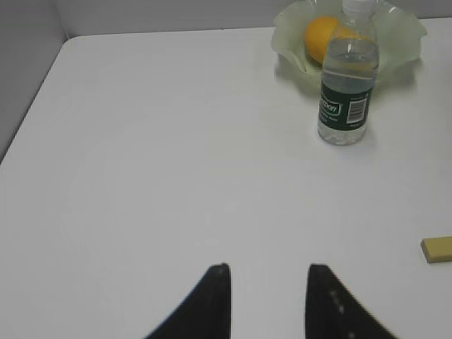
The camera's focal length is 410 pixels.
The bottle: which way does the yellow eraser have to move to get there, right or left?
left
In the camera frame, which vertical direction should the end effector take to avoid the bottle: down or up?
down
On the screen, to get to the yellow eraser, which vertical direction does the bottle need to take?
down
